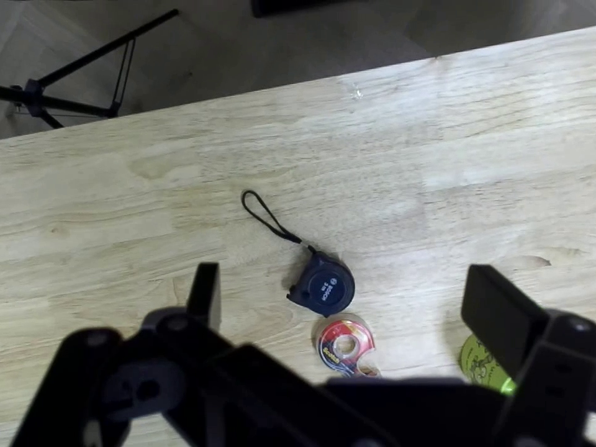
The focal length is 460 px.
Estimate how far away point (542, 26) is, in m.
1.082
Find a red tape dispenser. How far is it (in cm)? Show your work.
Position in the image: (346, 346)
Opposite edges: (318, 352), (373, 342)
Size in pixels = √((373 − 318)² + (352 − 342)²) = 56 px
Real size ≈ 6.2 cm
Depth = focal length × real size ÷ size in pixels = 460 × 6.2 ÷ 56 = 50.9 cm
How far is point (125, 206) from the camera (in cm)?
52.1
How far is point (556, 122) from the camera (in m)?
0.475
